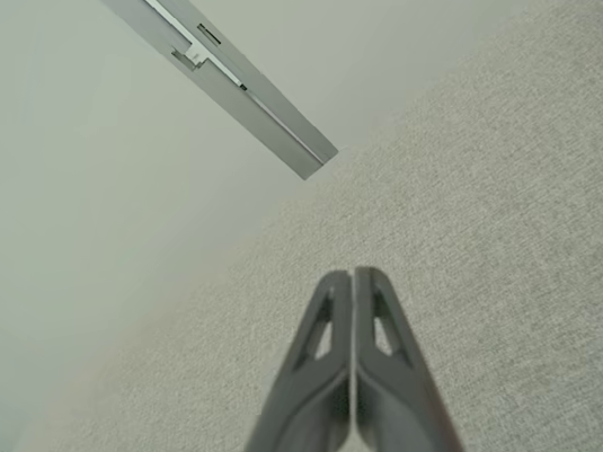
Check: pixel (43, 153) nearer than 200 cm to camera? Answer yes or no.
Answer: yes
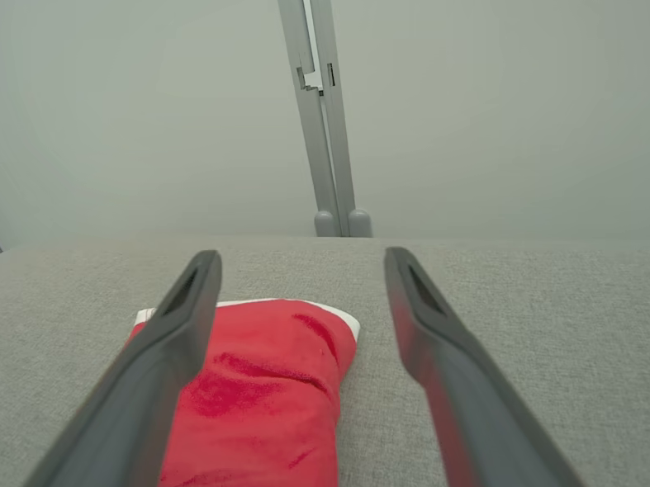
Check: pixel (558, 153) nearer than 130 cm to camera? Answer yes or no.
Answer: yes
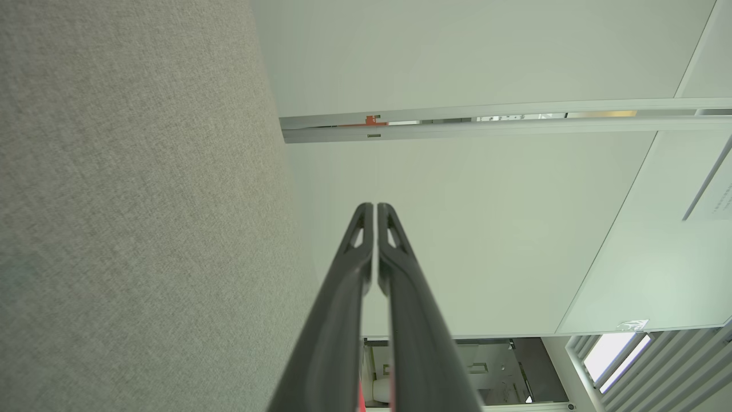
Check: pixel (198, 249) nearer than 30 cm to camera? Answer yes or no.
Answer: yes
